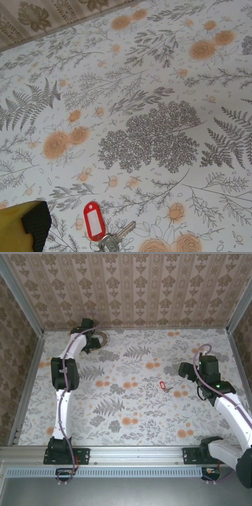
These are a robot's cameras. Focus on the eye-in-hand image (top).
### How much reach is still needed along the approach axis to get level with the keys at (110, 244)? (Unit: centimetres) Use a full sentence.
The keys at (110, 244) lies ahead of the gripper tips, along the gripper axis, by 10.3 centimetres.

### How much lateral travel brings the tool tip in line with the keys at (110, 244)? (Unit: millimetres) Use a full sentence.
The lateral shift required before the jaws line up with the keys at (110, 244) is 48 millimetres left.

